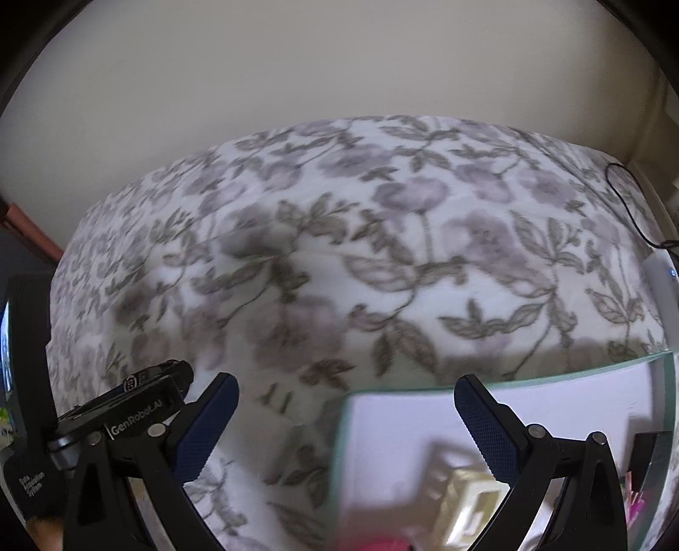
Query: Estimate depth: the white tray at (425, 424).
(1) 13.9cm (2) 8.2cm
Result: 1
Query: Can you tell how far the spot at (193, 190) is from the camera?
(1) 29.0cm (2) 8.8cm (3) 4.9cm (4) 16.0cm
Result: 1
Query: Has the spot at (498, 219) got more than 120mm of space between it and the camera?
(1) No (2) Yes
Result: 2
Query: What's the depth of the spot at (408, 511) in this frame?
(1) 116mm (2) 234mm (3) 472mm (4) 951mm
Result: 1
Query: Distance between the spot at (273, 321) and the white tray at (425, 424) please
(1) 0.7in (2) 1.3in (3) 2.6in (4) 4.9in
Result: 4
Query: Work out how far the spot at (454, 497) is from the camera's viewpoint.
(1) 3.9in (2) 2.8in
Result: 1
